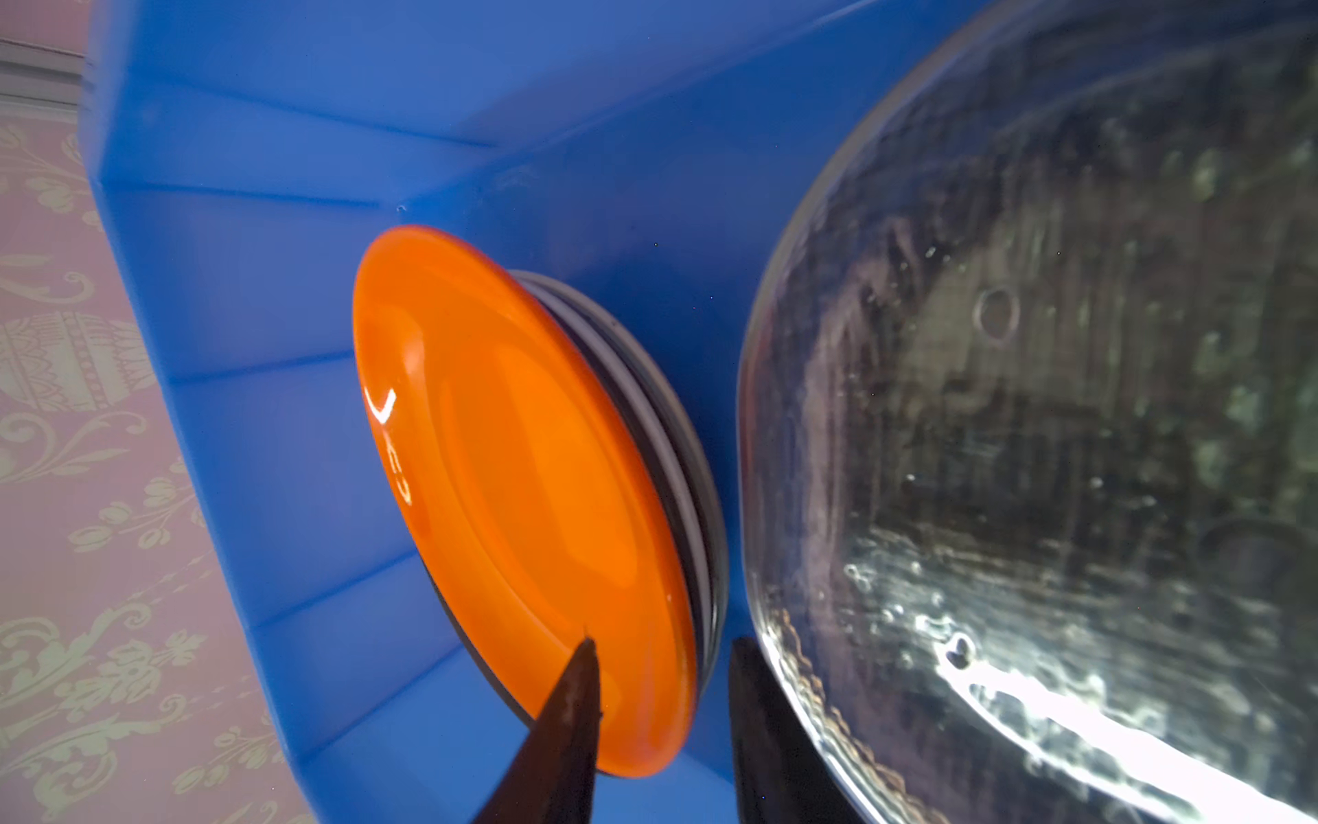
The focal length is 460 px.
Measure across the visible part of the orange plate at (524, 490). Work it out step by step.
Real span ≈ 14.8 cm
Opposite edges: (408, 227), (648, 774)
Apparent span = √((648 - 408)² + (774 - 227)²) = 597 px
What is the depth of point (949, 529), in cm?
8.8
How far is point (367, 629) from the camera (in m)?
0.216
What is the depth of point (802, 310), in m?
0.082
